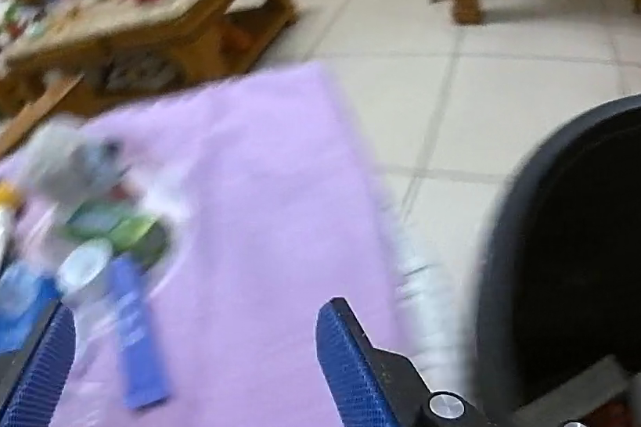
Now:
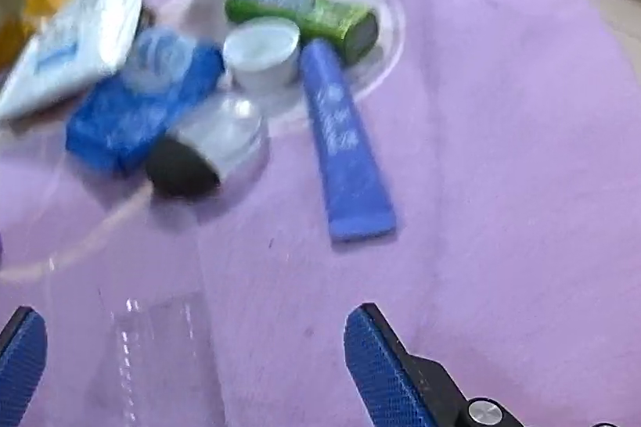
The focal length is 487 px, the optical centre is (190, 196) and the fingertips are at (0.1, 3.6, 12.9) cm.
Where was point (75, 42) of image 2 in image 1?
out of view
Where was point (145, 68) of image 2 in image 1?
[8, 299]
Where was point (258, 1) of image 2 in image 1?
[83, 224]
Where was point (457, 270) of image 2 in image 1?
[208, 419]
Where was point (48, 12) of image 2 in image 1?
out of view
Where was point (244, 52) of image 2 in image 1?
[75, 273]
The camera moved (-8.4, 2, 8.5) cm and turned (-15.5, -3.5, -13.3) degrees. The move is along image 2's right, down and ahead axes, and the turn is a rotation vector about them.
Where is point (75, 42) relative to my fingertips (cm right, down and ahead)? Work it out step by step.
Match in image 1: out of view, so can't triangulate
Depth ≈ 24.2 cm
Right of the camera ≈ -6.0 cm
Down from the camera ≈ -8.1 cm
Offset = (right, down, depth) - fingertips = (-6.0, -8.1, 24.2) - (0.1, 3.6, 12.9) = (-6.1, -11.7, 11.3) cm
Would the fingertips close on that exact spot? no
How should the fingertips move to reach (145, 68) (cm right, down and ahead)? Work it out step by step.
Match in image 1: (8, 299)
Lens distortion: too large to triangulate
Depth ≈ 23.2 cm
Right of the camera = (x - centre x) × depth / focal length = (145 - 190) × 23.2 / 487 = -2.1 cm
Down from the camera = (y - centre y) × depth / focal length = (68 - 196) × 23.2 / 487 = -6.1 cm
Offset = (right, down, depth) - fingertips = (-2.1, -6.1, 23.2) - (0.1, 3.6, 12.9) = (-2.2, -9.7, 10.3) cm
Would the fingertips close on that exact spot? no
